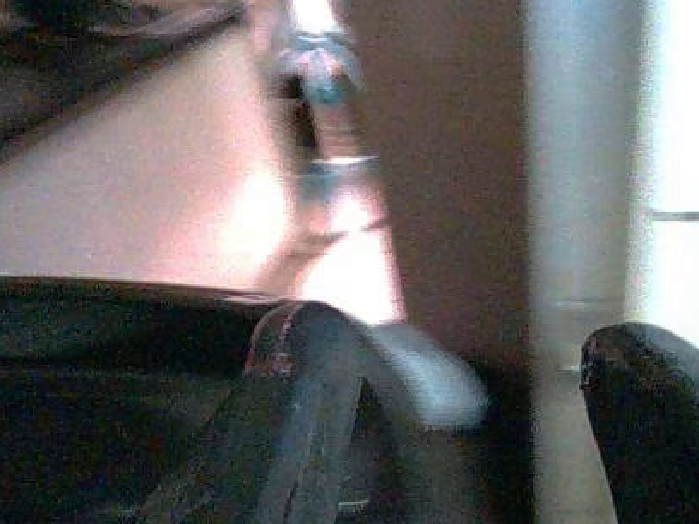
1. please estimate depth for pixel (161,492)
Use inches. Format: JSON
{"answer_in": 2.7}
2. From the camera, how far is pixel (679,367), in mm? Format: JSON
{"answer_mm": 76}
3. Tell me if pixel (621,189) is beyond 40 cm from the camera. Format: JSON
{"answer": false}
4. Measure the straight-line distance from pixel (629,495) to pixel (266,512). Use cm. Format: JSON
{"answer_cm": 4.5}
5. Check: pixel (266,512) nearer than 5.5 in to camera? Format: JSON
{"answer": true}
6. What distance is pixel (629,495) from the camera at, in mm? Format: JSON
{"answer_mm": 81}
